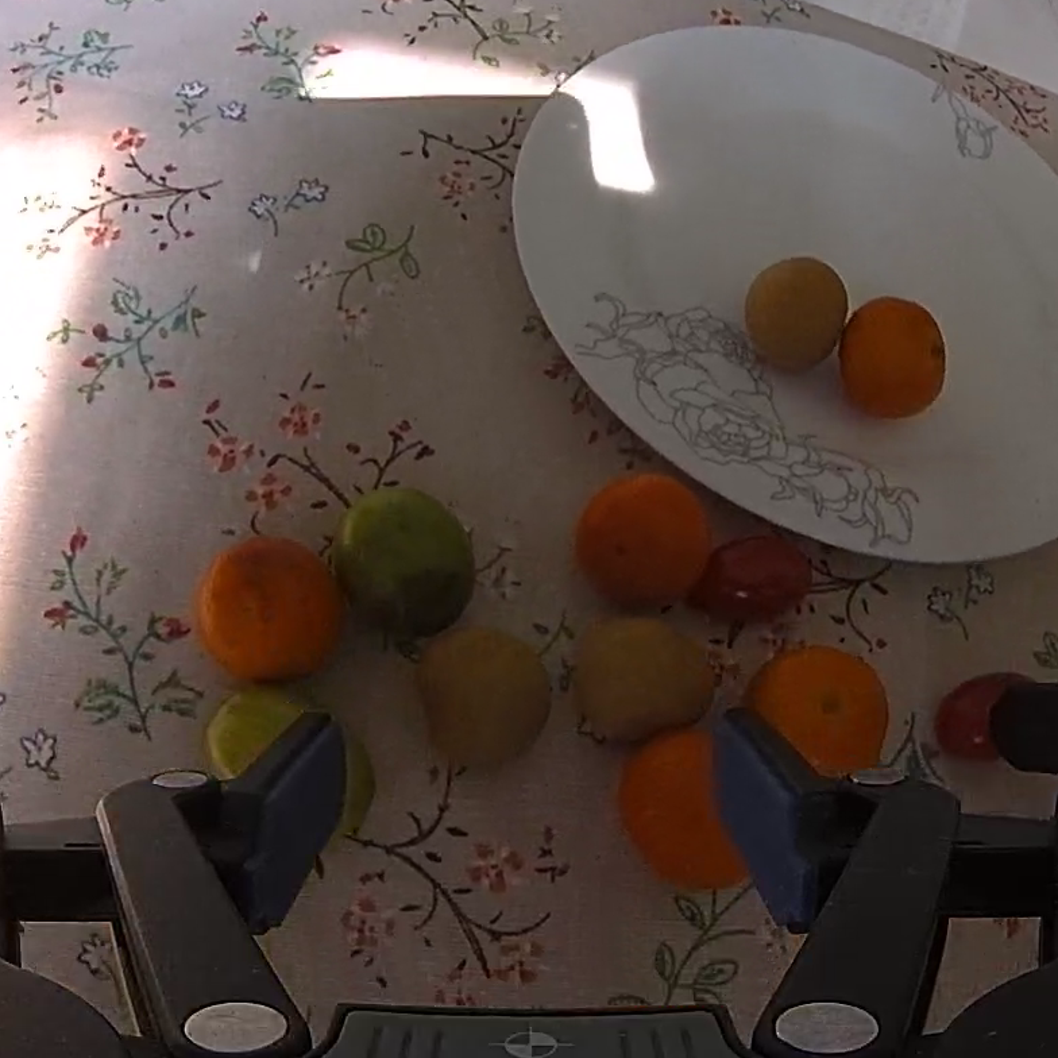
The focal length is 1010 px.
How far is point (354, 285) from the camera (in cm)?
26.4
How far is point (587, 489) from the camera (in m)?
0.25
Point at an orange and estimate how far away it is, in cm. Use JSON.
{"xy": [265, 603], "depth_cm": 19.6}
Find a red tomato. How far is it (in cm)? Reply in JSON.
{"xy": [962, 718], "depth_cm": 21.5}
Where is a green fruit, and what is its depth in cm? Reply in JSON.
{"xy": [400, 555], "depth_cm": 20.6}
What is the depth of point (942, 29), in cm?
103.2
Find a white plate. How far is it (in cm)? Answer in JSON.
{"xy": [692, 158], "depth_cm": 30.0}
